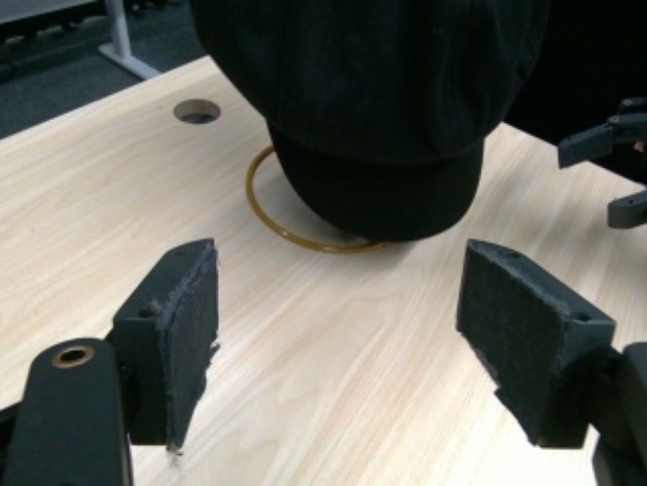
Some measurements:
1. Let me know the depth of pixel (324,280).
341 mm
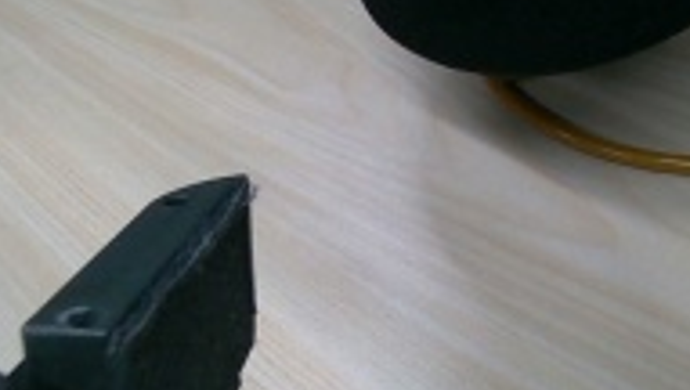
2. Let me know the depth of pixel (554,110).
247 mm
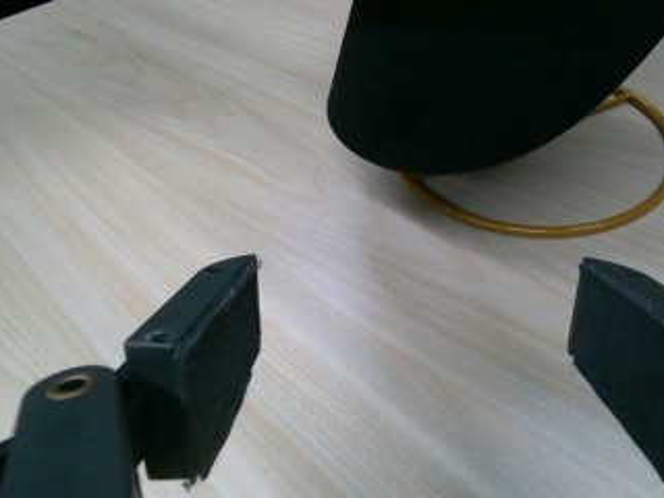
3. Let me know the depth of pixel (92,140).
328 mm
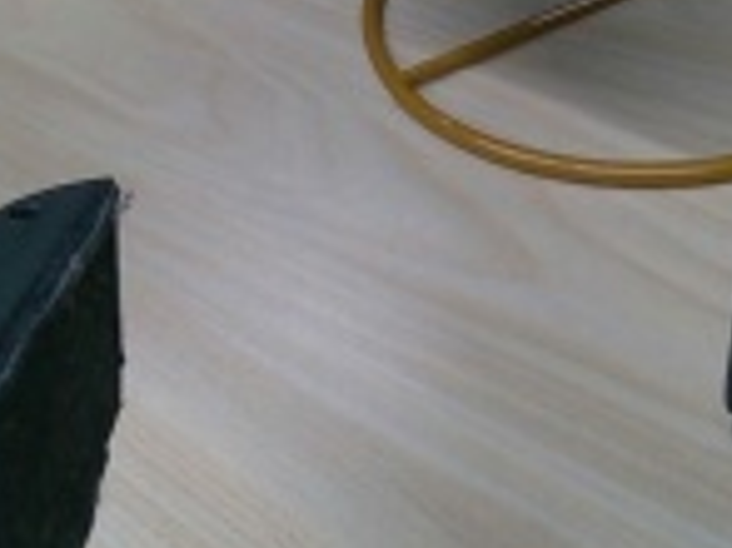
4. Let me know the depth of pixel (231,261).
256 mm
